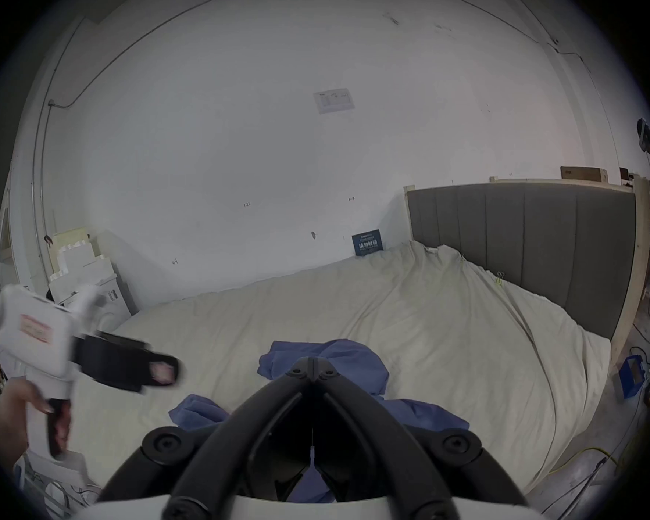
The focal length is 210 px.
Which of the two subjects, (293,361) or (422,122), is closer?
(293,361)

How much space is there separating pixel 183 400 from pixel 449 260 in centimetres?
90.5

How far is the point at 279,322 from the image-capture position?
64.6cm

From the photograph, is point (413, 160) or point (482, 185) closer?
point (482, 185)

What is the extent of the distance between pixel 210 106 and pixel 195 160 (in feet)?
1.25

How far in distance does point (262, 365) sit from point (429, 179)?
1.37m

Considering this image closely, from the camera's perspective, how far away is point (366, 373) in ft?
1.16

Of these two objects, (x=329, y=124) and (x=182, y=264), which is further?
(x=182, y=264)

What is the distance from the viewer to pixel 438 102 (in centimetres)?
106.0

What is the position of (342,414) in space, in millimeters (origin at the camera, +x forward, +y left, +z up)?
(59, -7, -53)

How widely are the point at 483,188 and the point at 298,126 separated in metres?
1.02

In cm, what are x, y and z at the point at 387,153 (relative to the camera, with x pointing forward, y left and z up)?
(114.0, -38.8, 65.4)

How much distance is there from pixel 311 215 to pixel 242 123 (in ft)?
2.39

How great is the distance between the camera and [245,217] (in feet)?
3.84

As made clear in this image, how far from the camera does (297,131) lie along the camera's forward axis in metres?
1.07

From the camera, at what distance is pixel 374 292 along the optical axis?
0.68 m

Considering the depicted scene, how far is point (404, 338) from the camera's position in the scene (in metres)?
0.44

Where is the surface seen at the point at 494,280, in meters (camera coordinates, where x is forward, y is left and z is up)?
(0.473, -0.491, -0.053)

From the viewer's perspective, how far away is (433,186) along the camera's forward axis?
1.21 m

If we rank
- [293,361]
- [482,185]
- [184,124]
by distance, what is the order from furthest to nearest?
[184,124] > [482,185] > [293,361]

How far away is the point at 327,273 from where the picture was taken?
1.03 metres

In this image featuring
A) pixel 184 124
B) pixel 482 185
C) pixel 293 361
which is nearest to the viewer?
pixel 293 361

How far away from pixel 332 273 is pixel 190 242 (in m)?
0.94
